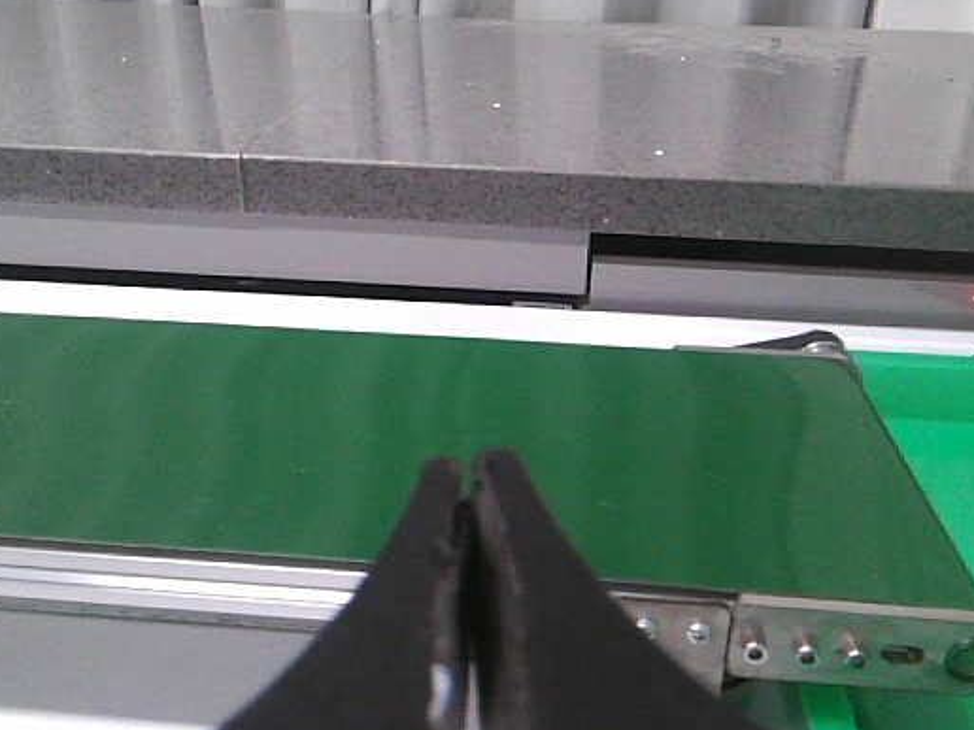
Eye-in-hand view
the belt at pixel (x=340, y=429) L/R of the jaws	left
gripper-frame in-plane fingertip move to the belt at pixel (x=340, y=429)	left 5.1 cm / down 10.8 cm
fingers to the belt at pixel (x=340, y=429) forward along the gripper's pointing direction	21.0 cm
